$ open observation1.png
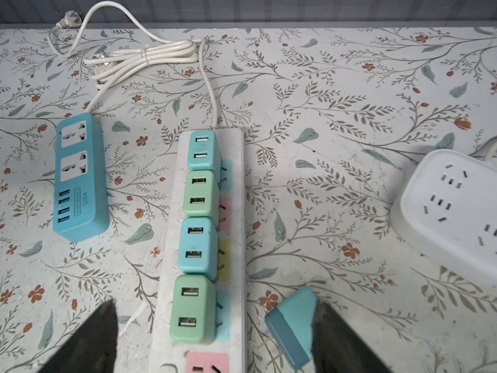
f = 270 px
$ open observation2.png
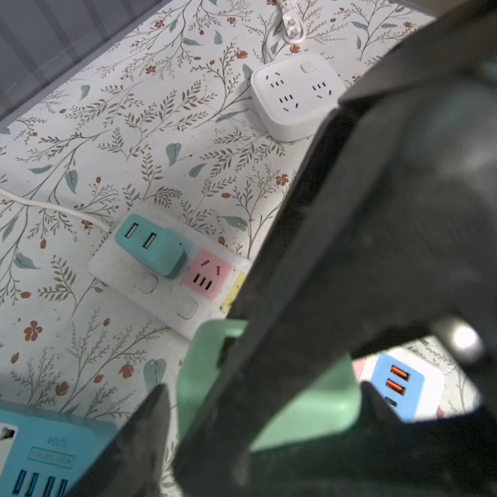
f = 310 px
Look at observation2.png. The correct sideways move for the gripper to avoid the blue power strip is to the left.
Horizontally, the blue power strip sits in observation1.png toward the left.
